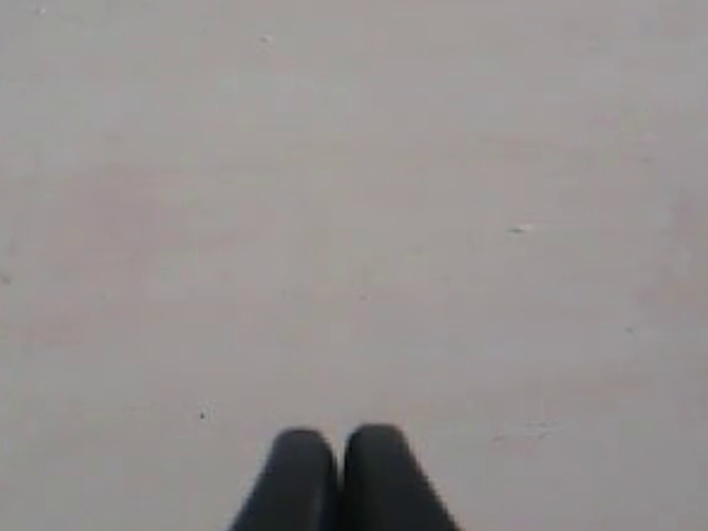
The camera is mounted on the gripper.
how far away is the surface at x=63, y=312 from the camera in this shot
40.2 cm

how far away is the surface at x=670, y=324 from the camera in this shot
37.4 cm

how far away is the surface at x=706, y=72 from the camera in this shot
49.3 cm

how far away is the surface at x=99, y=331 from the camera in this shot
39.3 cm

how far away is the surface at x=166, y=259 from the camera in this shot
42.0 cm

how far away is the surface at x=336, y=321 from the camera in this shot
38.7 cm

